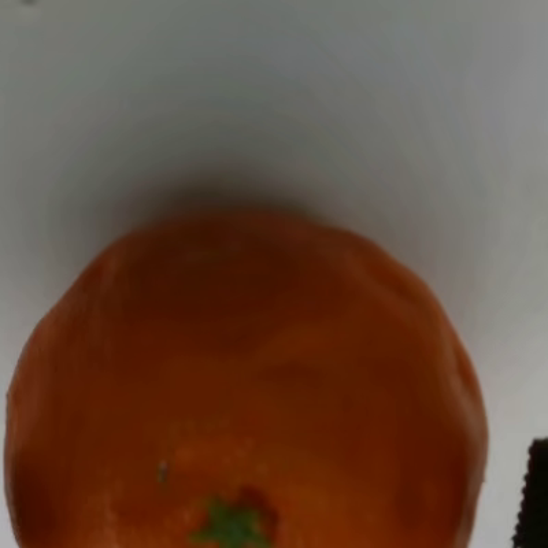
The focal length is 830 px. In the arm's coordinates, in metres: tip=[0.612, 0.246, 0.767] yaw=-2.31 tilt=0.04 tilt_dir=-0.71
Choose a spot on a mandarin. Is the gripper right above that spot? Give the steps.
Mandarin: pixel (247, 406)
Going straight down, the gripper lands at: (247, 471)
Error right in the image: about 0.000 m
Error up in the image: about 0.018 m
Image right, in the arm's axes = (cos(yaw), sin(yaw)) = (cos(-2.31), sin(-2.31)) = (-0.674, -0.739)
Image up, in the arm's axes = (-sin(yaw), cos(yaw)) = (0.739, -0.674)
Move = error right * image right + error up * image up = 0.000 * (-0.674, -0.739) + 0.018 * (0.739, -0.674) = (0.013, -0.012) m
Target = tip + move = (0.612, 0.246) + (0.013, -0.012) = (0.625, 0.234) m
Distance to move = sqrt(0.013^2 + (-0.012)^2) = 0.018 m
Lined up (within 0.02 m)? 0.018 < 0.02, so yes
